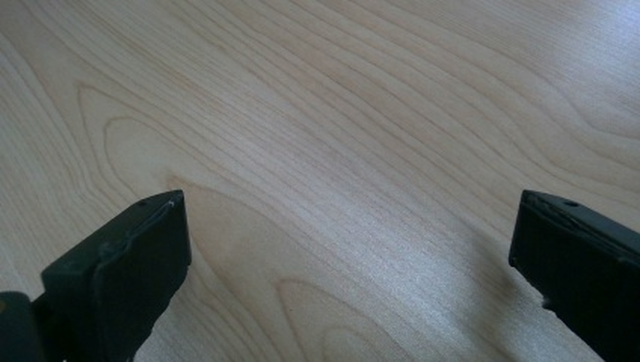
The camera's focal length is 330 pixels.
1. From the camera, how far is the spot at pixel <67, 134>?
Approximately 135mm.
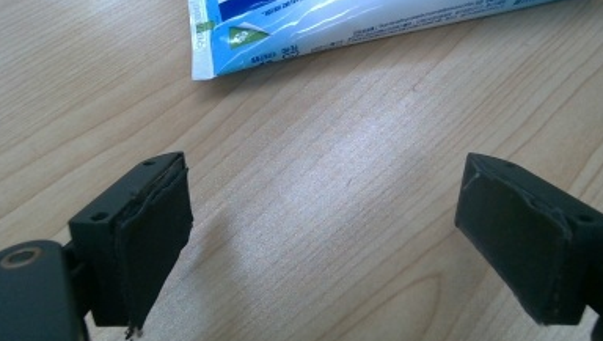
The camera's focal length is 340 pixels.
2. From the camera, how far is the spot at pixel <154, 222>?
Approximately 79mm.
